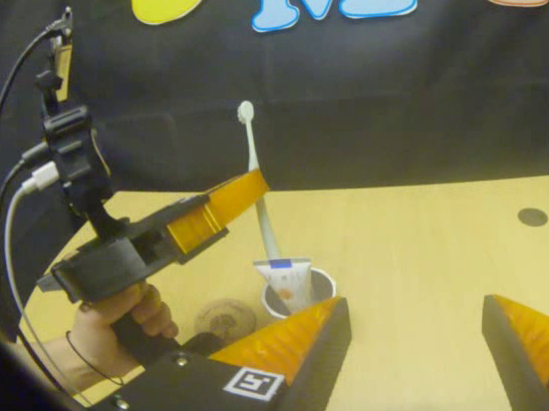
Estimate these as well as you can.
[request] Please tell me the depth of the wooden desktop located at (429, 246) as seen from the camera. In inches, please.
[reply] 17.8 inches
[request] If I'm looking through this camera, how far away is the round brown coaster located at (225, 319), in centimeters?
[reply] 43.5 centimeters
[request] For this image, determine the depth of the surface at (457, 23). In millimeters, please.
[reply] 453 millimeters
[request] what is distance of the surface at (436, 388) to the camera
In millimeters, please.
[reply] 268 millimeters
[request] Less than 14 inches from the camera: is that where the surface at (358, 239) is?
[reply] no
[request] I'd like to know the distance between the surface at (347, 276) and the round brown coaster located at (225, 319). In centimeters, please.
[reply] 19.6 centimeters
